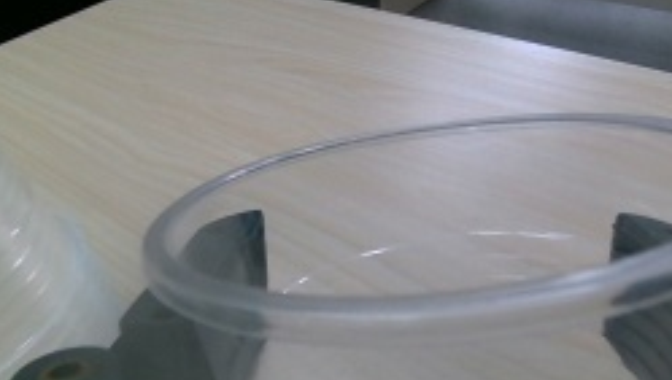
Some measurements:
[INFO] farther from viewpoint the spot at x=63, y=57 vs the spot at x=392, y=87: the spot at x=63, y=57
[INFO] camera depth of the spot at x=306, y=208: 14.9 centimeters
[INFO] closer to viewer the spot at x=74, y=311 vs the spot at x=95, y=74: the spot at x=74, y=311
